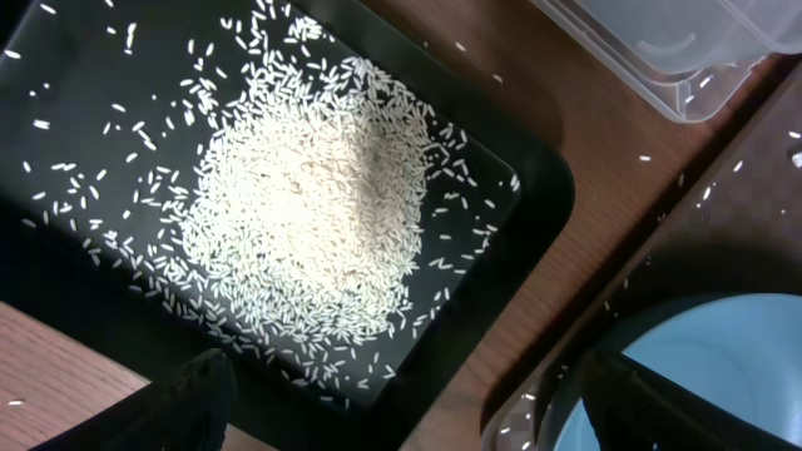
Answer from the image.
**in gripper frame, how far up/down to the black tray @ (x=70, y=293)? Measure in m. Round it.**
0.04 down

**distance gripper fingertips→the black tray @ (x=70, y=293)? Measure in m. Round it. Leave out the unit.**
0.19

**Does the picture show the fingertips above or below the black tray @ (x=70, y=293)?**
below

